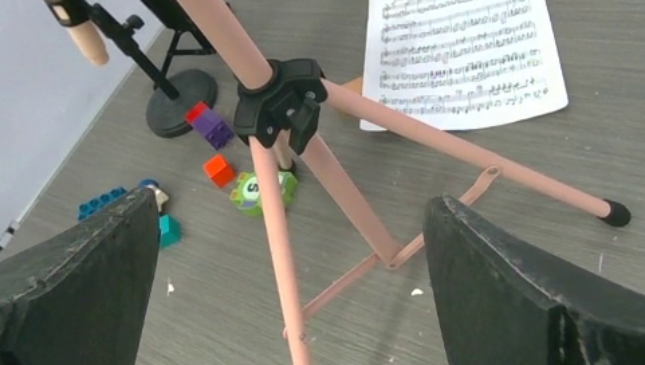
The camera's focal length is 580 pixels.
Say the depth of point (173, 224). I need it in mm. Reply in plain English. Roughly 684 mm.
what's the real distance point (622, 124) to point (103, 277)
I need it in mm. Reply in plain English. They're about 536 mm apart.
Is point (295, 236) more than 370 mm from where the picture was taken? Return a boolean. true
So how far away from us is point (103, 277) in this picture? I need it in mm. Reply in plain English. Roughly 108 mm.
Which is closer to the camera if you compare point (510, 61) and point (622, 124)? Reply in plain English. I'd say point (622, 124).
